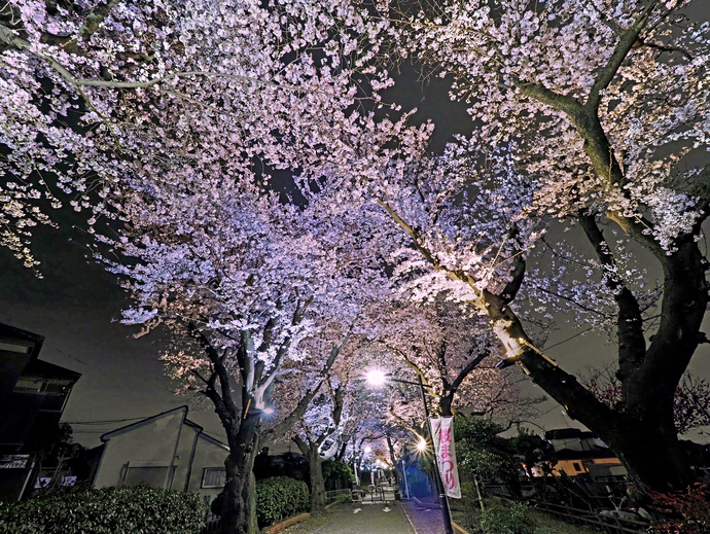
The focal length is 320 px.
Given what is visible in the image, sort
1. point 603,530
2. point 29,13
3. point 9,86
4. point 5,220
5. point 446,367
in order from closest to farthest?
point 29,13
point 9,86
point 5,220
point 603,530
point 446,367

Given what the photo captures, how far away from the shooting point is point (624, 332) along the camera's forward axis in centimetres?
689

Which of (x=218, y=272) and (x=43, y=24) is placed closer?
(x=43, y=24)

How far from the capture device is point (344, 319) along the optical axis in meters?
15.8

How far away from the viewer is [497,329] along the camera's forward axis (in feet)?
23.7

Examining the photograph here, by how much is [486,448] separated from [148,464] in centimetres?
1854

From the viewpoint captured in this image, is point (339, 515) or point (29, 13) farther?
point (339, 515)

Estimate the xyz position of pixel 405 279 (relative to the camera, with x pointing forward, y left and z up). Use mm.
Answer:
(16281, -2600, -630)

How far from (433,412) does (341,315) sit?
6.77 meters

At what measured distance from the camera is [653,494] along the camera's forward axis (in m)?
5.10

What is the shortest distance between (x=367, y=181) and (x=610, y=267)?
7.04m

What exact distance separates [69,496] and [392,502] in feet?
82.3

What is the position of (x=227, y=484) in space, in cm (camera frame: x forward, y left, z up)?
(965, 384, -657)

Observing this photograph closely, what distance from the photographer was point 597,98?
5844 millimetres

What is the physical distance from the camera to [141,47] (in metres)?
6.89

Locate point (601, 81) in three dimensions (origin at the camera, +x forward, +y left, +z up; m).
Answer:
(5.74, -4.44, 3.33)

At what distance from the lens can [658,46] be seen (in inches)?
250

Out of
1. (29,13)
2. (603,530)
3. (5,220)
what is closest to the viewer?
(29,13)

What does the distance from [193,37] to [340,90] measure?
352 centimetres

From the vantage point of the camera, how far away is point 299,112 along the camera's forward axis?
9398 millimetres

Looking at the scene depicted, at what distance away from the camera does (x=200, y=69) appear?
747 cm

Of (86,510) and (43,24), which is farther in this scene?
(86,510)

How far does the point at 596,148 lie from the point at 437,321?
39.9 ft
